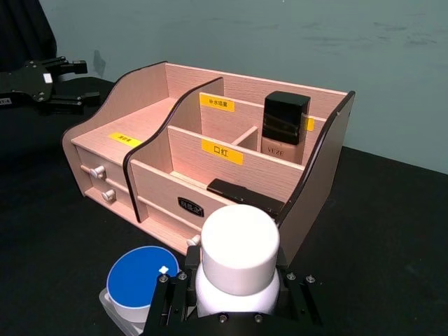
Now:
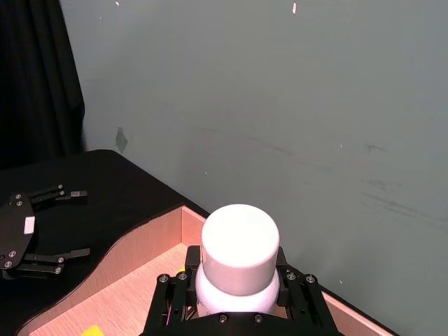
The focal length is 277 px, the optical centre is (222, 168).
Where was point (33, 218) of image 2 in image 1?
[49, 74]
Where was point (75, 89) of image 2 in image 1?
[42, 20]
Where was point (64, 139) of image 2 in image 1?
hidden
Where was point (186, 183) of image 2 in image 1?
hidden
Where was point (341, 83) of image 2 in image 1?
out of view
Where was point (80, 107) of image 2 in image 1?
[51, 40]
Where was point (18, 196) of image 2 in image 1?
[31, 62]
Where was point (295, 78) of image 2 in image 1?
out of view
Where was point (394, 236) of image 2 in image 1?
[330, 67]
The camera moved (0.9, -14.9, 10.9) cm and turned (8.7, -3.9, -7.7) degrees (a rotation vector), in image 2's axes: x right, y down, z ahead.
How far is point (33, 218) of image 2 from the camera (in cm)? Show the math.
In image 1: (49, 74)
Lens distortion: small
With the camera's turn undone = (49, 74) rotated by (-8.7, 3.9, 7.7) degrees = (91, 102)
Parallax in y = 102 − 218 = -116 px
Pixels from centre = 102 − 168 = -66 px
Depth = (focal length × move down − pixels from centre × move ahead) ÷ parallax = (277 × (-14.9) − (-66) × 10.9) ÷ (-116) = (-4127.3 − (-719.4)) ÷ (-116) = -3407.9 ÷ (-116) = 29.4 cm
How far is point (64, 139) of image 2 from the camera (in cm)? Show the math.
In image 1: hidden, so can't triangulate
Depth ≈ 87.4 cm
